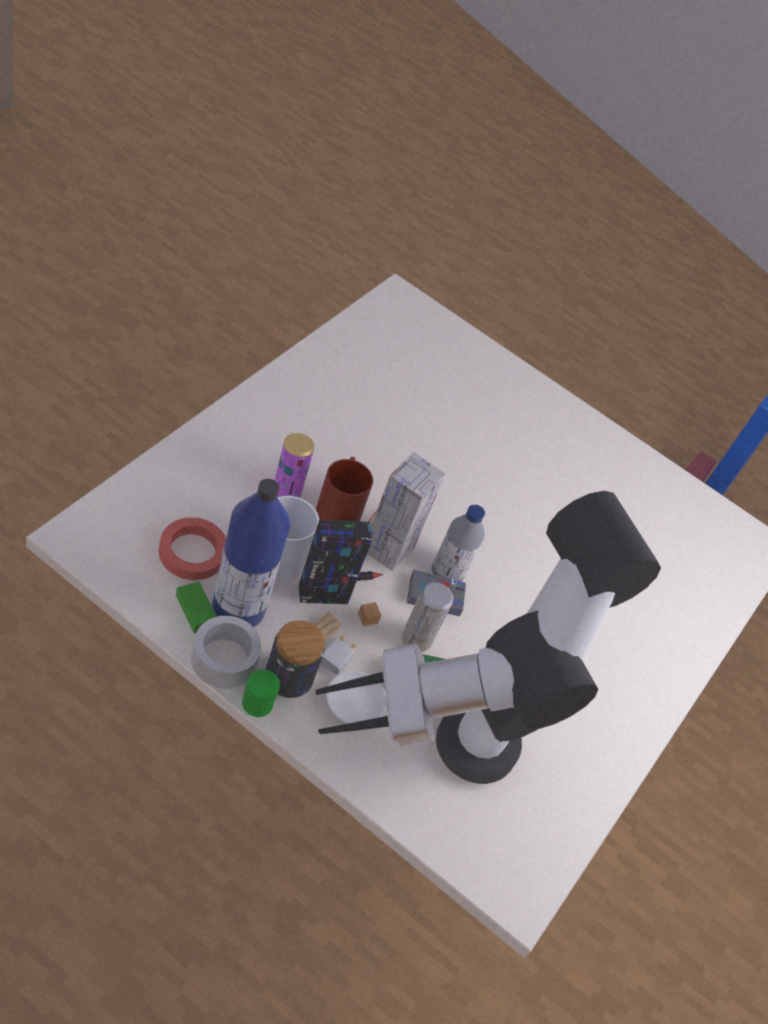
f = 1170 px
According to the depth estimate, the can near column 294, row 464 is 198 cm from the camera.
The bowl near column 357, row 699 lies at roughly 185 cm from the camera.
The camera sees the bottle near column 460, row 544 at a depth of 195 cm.
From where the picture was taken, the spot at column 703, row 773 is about 285 cm away.
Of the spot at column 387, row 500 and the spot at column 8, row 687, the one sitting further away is the spot at column 8, row 687.
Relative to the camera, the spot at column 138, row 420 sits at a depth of 313 cm.
